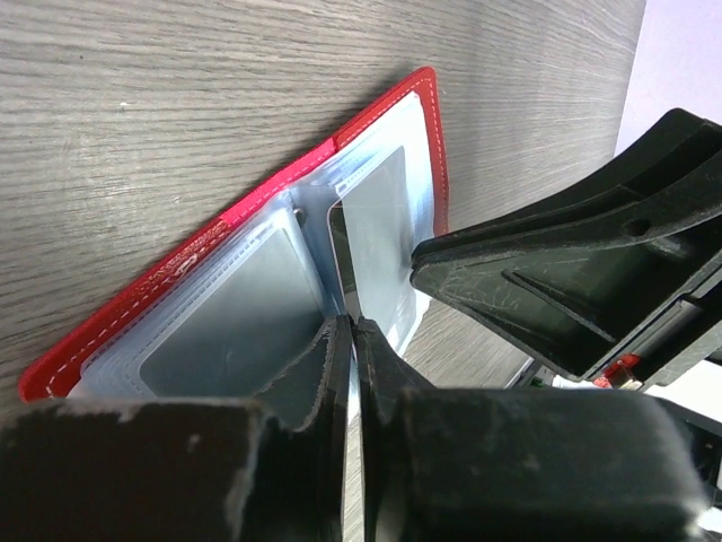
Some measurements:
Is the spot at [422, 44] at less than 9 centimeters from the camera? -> no
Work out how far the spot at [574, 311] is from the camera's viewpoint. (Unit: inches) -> Estimated at 7 inches.
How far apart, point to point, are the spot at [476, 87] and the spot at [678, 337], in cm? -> Roughly 14 centimeters.
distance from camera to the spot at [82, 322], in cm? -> About 10 centimeters from the camera.
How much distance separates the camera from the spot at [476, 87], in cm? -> It's 22 centimeters away.
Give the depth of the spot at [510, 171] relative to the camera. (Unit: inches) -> About 11 inches.
